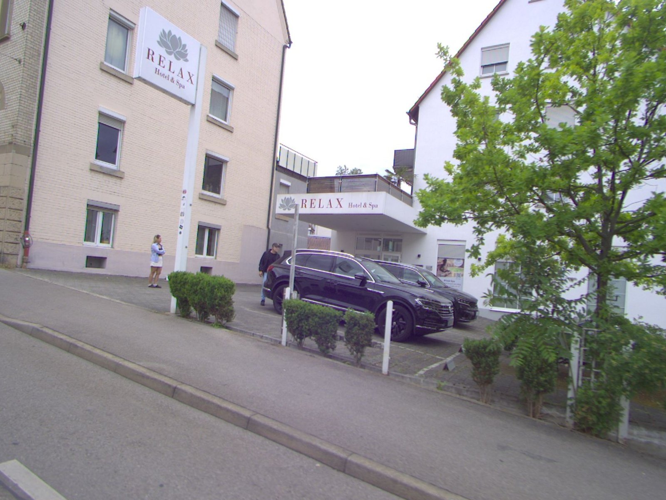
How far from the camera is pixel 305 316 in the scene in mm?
6259

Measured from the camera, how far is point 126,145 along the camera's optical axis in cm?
1457

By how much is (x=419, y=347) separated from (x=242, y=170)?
13.8 meters

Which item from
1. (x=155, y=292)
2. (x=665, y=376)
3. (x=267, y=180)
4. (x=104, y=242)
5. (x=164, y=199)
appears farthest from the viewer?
(x=267, y=180)

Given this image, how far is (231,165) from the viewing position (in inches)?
746

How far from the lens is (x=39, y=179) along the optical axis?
40.4 feet

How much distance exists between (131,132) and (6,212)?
4.77m

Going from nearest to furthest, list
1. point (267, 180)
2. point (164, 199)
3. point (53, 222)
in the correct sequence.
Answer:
point (53, 222) → point (164, 199) → point (267, 180)

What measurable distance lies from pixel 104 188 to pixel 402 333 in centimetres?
1098

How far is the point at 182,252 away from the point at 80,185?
7576mm

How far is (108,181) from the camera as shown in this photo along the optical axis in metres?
14.1

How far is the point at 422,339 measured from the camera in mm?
9616

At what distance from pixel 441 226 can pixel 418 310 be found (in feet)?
12.0

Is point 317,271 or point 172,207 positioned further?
point 172,207

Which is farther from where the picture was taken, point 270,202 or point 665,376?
point 270,202

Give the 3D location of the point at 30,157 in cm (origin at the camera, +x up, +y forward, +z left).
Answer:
(258, 1204, 879)

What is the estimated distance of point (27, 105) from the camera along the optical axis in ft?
39.3

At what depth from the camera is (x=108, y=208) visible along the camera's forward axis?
14.3m

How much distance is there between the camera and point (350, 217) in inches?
629

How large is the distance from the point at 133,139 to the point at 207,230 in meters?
4.73

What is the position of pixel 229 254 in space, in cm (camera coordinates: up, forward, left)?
(-21, 1913, 483)

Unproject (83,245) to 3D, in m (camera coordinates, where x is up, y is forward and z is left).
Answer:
(0.13, 13.55, 8.20)

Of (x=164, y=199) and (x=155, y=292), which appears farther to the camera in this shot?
(x=164, y=199)
